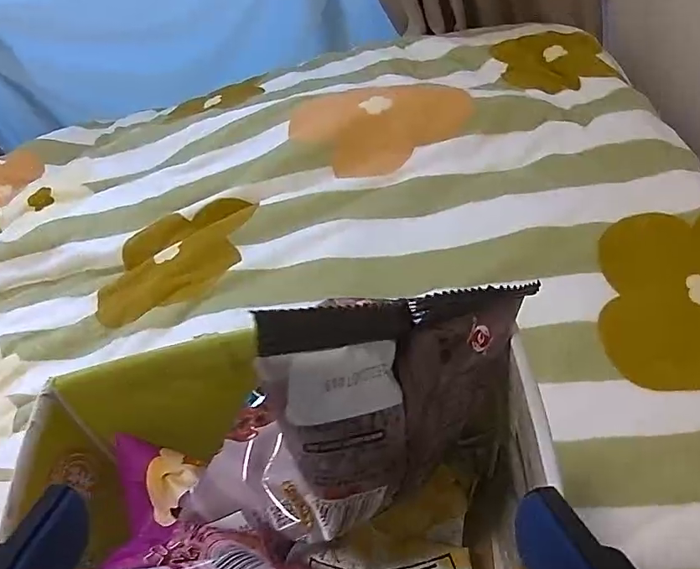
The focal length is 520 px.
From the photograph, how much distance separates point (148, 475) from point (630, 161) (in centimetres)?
69.8

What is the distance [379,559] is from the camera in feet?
0.645

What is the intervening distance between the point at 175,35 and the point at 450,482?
1.373 meters

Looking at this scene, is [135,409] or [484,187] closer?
[135,409]

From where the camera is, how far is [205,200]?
818 mm

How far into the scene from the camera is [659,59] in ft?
2.689

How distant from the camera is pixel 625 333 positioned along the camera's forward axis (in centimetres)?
50.3

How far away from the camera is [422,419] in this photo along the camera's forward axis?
0.164m

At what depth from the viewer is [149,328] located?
0.674 meters

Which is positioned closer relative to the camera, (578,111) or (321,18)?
(578,111)

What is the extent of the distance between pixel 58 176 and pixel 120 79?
448mm

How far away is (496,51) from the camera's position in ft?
3.053

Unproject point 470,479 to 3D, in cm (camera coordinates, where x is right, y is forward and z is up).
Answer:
(6.2, 23.9, -9.5)

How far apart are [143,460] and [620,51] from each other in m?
1.210

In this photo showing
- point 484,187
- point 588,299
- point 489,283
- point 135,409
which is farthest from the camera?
point 484,187

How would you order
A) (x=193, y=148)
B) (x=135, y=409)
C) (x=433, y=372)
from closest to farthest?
(x=433, y=372)
(x=135, y=409)
(x=193, y=148)

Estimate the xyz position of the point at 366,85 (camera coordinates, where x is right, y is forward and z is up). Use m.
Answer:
(0.037, 0.914, 0.372)

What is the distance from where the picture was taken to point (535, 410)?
168 millimetres

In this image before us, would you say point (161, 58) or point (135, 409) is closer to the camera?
point (135, 409)

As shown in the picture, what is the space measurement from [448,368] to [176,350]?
0.141 m

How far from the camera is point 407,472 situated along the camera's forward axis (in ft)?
0.582

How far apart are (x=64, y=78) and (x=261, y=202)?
3.244 feet

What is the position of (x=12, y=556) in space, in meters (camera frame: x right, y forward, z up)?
(-0.060, 0.068, -0.047)
